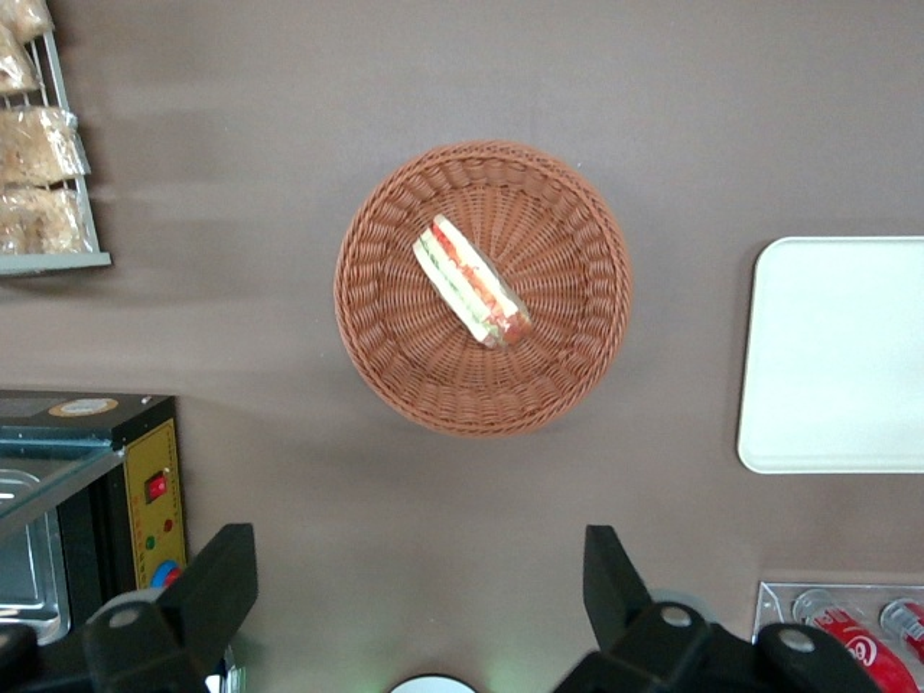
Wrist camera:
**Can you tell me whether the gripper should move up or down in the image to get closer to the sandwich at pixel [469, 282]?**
up

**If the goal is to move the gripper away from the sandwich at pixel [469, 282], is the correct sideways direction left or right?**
left

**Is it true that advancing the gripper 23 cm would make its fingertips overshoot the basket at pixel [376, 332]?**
no

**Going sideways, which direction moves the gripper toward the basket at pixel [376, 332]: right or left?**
left

